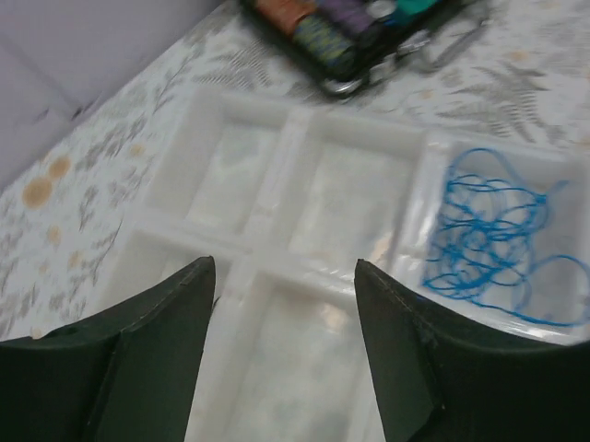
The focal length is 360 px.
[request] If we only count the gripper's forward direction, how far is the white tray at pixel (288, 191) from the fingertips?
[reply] 143 millimeters
